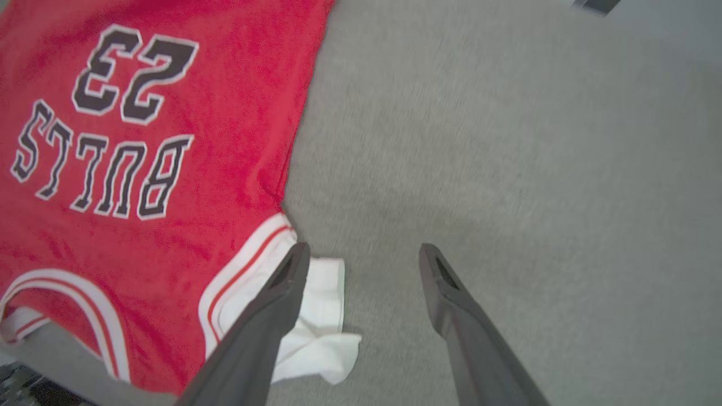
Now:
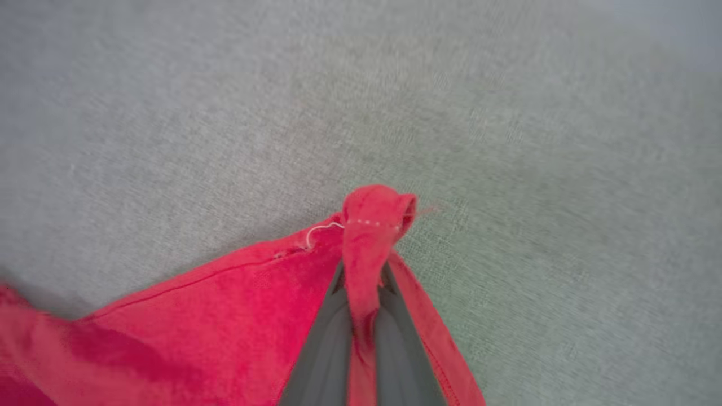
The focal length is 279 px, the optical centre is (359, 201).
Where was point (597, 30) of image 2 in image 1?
out of view
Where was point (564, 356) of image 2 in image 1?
[407, 95]
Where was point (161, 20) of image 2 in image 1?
out of view
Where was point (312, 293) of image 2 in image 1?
[252, 65]
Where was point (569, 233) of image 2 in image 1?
[399, 35]
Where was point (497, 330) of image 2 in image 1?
[364, 83]
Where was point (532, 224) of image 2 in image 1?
[378, 32]
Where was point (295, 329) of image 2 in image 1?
[242, 84]
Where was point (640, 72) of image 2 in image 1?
out of view
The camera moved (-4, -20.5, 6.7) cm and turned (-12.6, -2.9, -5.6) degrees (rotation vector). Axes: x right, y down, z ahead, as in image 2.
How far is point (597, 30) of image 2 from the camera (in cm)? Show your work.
Same point in image 1: out of view, so can't triangulate
Depth ~ 14.3 cm
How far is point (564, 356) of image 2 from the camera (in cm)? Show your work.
Same point in image 1: (407, 95)
Lens distortion: small
With the camera's turn undone = (407, 95) rotated by (12.6, 2.9, 5.6) degrees = (443, 22)
Disparity in y = 22 - 356 = -334 px
Pixels from centre = 22 - 201 = -179 px
Depth = (focal length * move down - pixels from centre * move ahead) / disparity = (279 * (-20.5) - (-179) * 6.7) / (-334) = (-5719.5 - (-1199.3)) / (-334) = -4520.2 / (-334) = 13.5 cm
